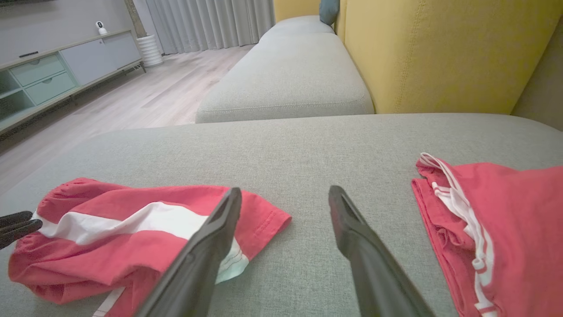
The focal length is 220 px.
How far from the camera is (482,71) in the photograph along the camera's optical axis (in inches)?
17.58

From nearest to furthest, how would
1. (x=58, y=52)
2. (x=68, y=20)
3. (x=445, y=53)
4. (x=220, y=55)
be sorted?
1. (x=445, y=53)
2. (x=58, y=52)
3. (x=68, y=20)
4. (x=220, y=55)

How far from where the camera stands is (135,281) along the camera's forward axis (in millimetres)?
201

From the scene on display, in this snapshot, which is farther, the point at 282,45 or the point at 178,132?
the point at 282,45

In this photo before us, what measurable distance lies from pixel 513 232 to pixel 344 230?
20.1 centimetres

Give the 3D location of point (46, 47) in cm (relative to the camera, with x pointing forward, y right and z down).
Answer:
(190.2, -223.9, -122.7)

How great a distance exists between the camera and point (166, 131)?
49.3cm

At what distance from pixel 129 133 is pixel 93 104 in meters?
2.11

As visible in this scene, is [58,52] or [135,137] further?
[58,52]

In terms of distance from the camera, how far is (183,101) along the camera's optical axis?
174.9cm

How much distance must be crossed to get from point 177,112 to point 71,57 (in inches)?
51.80

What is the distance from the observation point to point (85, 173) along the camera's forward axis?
38.6cm

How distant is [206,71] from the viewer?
2.44 metres

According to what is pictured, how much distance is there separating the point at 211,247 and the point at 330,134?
1.107ft

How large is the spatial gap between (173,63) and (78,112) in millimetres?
1557

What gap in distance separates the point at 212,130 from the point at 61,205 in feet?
0.94

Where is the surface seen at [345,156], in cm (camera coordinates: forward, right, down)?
(32.3, 9.4, -2.9)

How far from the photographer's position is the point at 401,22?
1.519 feet

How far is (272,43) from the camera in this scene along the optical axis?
48.52 inches

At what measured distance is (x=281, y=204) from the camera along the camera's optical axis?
0.874ft

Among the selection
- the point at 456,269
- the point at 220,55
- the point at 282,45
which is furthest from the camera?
the point at 220,55

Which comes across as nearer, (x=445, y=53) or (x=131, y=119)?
(x=445, y=53)

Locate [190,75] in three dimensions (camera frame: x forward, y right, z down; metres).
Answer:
(2.327, -0.994, -1.089)
